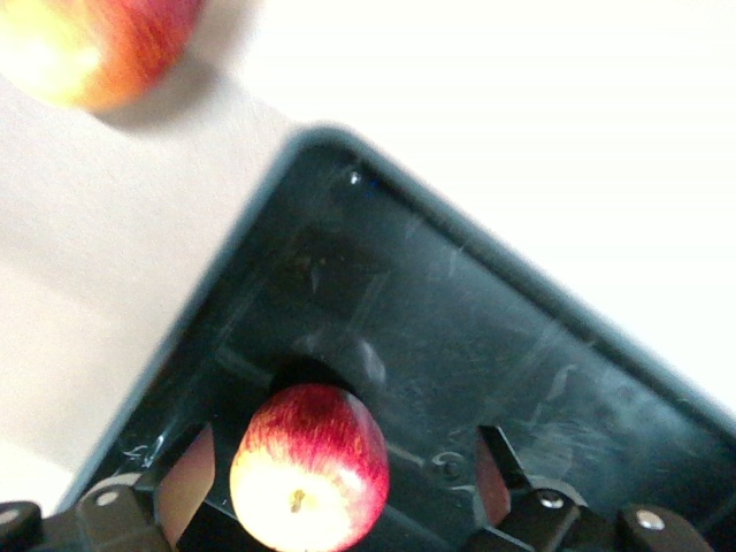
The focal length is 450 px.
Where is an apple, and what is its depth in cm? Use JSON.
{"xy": [311, 462], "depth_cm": 18.6}
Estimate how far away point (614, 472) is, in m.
0.256
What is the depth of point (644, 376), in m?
0.238
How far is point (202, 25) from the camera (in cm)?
19.7
